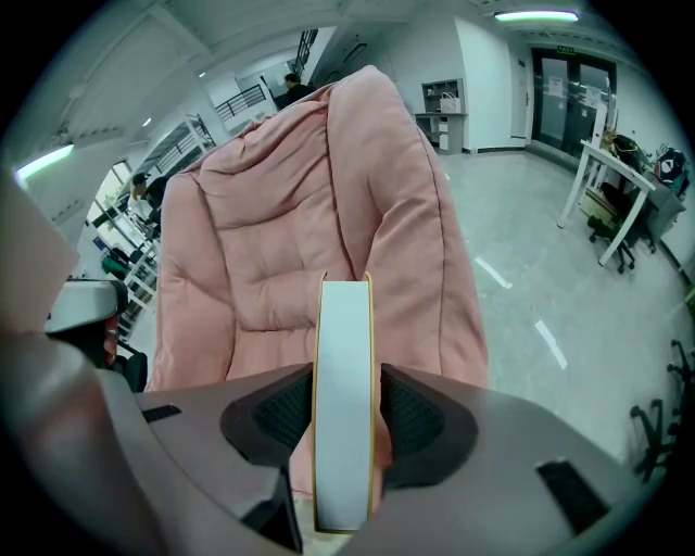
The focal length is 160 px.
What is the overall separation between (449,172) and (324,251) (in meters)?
2.390

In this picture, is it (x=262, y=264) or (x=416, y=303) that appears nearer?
(x=416, y=303)

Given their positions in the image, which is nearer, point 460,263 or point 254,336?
point 460,263

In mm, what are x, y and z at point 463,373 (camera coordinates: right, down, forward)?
(103, 79, 117)

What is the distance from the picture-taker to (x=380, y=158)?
17.1 centimetres

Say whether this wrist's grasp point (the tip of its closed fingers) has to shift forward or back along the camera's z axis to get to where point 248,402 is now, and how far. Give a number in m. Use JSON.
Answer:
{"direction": "back", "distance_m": 0.058}

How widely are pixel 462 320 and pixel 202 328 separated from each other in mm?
518

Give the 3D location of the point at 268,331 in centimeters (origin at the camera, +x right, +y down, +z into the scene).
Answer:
(-21.5, 13.1, 41.5)

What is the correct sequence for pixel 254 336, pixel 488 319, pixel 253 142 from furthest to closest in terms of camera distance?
pixel 488 319 → pixel 254 336 → pixel 253 142

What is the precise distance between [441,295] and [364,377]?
107 millimetres

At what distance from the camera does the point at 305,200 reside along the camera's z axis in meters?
0.319

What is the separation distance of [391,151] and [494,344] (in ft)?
2.772

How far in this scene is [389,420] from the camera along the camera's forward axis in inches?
3.07

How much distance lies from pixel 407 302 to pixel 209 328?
0.468 m

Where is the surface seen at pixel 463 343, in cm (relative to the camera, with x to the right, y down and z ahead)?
(10.5, 5.4, 12.5)

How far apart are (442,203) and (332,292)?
146mm

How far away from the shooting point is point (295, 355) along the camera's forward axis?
366 mm

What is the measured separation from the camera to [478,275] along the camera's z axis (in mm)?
786

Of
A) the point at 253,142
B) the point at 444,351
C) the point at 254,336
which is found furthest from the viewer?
the point at 254,336

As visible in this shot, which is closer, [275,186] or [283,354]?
[275,186]

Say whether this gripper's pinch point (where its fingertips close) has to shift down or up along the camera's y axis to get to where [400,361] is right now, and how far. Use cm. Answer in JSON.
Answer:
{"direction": "down", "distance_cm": 2.2}

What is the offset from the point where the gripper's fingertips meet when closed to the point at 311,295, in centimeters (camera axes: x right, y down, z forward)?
(-7.5, -2.6, 26.0)

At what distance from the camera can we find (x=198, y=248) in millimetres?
336

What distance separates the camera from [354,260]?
11.93 inches

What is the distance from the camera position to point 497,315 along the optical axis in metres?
0.624

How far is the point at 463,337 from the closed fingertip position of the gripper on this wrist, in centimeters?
11.4

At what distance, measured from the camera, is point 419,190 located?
0.151m
